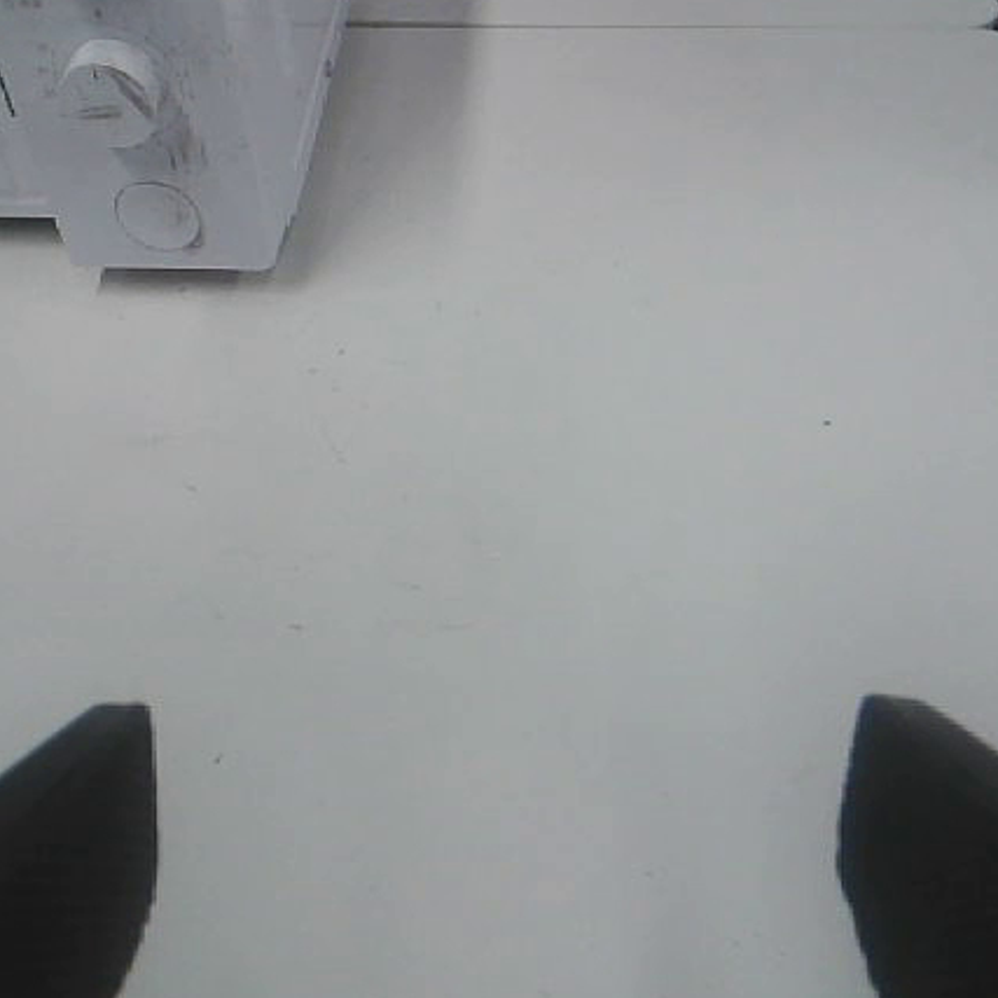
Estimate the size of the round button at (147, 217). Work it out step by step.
True size ~ 3.5 cm
Endpoints: (118, 217), (199, 217)
Size in the image = 199 - 118 = 81 px
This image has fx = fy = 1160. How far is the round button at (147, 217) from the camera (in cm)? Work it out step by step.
Depth = focal length * true size / size in the image = 1160 * 3.5 / 81 = 50.1 cm
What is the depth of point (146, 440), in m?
0.481
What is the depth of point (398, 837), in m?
0.369
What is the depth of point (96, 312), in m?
0.531
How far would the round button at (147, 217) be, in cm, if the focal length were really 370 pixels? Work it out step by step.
Depth = focal length * true size / size in the image = 370 * 3.5 / 81 = 16.0 cm
